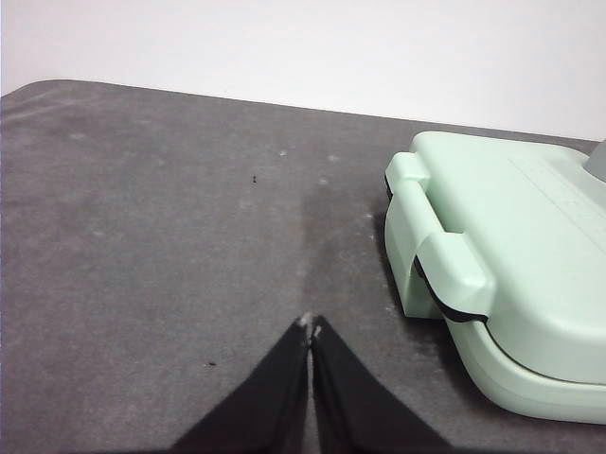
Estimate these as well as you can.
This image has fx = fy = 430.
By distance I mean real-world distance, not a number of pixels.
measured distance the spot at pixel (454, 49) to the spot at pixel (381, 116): 14.5 cm
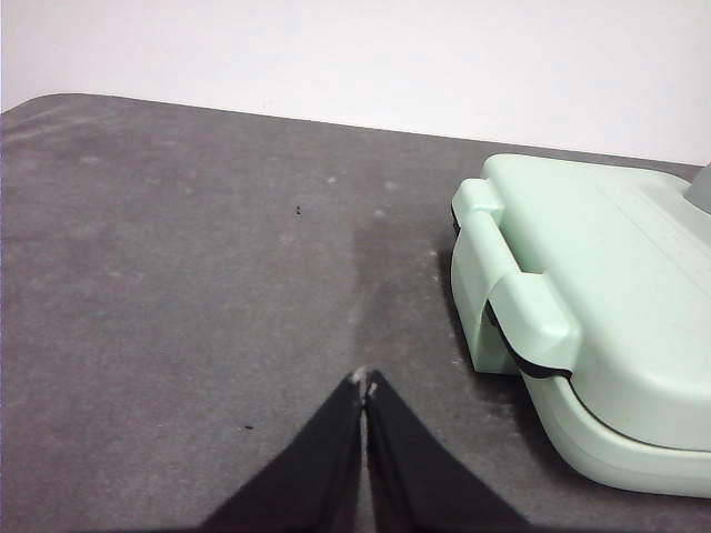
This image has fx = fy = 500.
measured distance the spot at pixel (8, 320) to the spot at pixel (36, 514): 13.5 cm
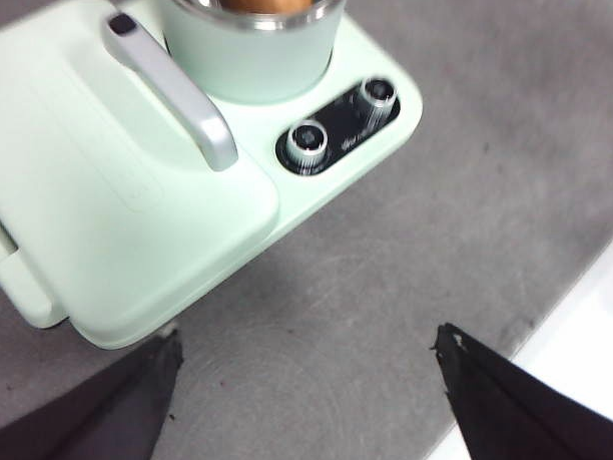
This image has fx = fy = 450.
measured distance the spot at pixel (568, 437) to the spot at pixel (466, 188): 41.7 cm
